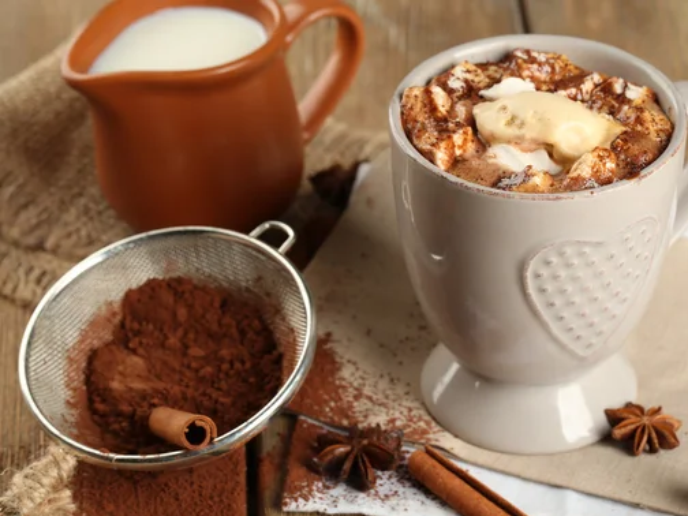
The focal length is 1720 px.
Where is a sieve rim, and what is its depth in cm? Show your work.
Position in the image: (223, 440)
Endpoints: (37, 418), (310, 292)
Size in the image = √((310 − 37)² + (418 − 292)²) = 301 px
Physical size ≈ 8.9 cm
Distance = focal length × physical size ÷ size in the image = 1720 × 8.9 ÷ 301 = 50.9 cm
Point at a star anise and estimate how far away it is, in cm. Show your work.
Position in the image: (358, 455)
Endpoints: (313, 462), (400, 448)
Size in the image = √((400 − 313)² + (462 − 448)²) = 88 px
Physical size ≈ 2.7 cm
Distance = focal length × physical size ÷ size in the image = 1720 × 2.7 ÷ 88 = 52.8 cm
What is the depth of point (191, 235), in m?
0.575
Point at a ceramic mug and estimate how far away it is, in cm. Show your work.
Position in the image: (545, 265)
Endpoints: (471, 441), (631, 56)
Size in the image = √((631 − 471)² + (441 − 56)²) = 417 px
Physical size ≈ 12.2 cm
Distance = focal length × physical size ÷ size in the image = 1720 × 12.2 ÷ 417 = 50.3 cm
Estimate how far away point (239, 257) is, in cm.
57.6
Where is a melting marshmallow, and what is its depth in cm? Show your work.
Position in the image: (545, 123)
Endpoints: (473, 112), (619, 134)
Size in the image = √((619 − 473)² + (134 − 112)²) = 148 px
Physical size ≈ 4.2 cm
Distance = focal length × physical size ÷ size in the image = 1720 × 4.2 ÷ 148 = 48.8 cm
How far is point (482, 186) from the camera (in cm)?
47.8
